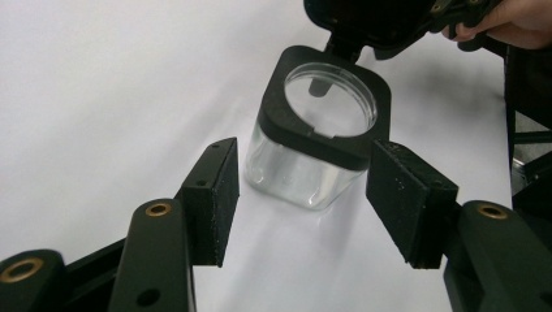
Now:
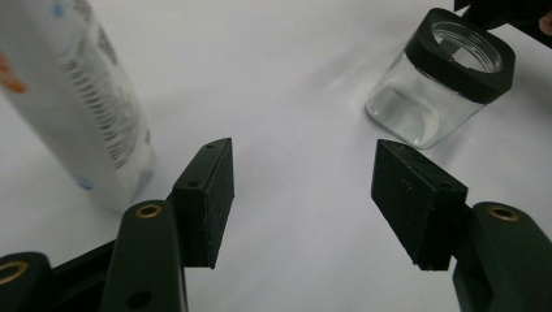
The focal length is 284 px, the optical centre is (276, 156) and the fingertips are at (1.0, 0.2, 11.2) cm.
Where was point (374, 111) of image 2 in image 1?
[258, 178]
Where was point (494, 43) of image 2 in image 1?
[365, 80]
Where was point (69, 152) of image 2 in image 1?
out of view
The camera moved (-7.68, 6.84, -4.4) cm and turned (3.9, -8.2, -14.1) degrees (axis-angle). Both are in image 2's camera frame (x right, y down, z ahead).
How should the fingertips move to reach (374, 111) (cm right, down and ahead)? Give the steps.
Match in image 1: (258, 178)
Lens distortion: small
With the camera's turn undone = (258, 178) rotated by (-3.9, 8.2, 14.1) degrees = (291, 197)
Parallax in y = 197 - 111 = 86 px
Pixels from centre = 197 - 156 = 41 px
Depth = (focal length · move down - pixels from centre · move ahead) / parallax = (284 · 6.84 - 41 · (-4.4)) / 86 = (1942.56 - (-180.4)) / 86 = 2122.96 / 86 = 24.7 cm
Right of the camera = (x - centre x) · depth / focal length = (374 - 276) · 24.7 / 284 = 8.5 cm
Down from the camera = (y - centre y) · depth / focal length = (111 - 156) · 24.7 / 284 = -3.9 cm
Offset = (right, down, depth) - fingertips = (8.5, -3.9, 24.7) - (1.0, 0.2, 11.2) = (7.5, -4.1, 13.5) cm
Is that point where the fingertips would close? no
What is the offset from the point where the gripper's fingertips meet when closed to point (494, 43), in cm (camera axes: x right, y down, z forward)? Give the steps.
Match in image 1: (365, 80)
Lens distortion: small
With the camera's turn undone = (365, 80) rotated by (-3.9, 8.2, 14.1) degrees = (425, 126)
Parallax in y = 126 - 43 = 83 px
Pixels from centre = 126 - 156 = -30 px
Depth = (focal length · move down - pixels from centre · move ahead) / parallax = (284 · 6.84 - (-30) · (-4.4)) / 83 = (1942.56 - 132) / 83 = 1810.56 / 83 = 21.8 cm
Right of the camera ≈ 16.9 cm
Down from the camera ≈ -8.8 cm
Offset = (right, down, depth) - fingertips = (16.9, -8.8, 21.8) - (1.0, 0.2, 11.2) = (15.9, -9.0, 10.6) cm
Is that point where the fingertips would close? no
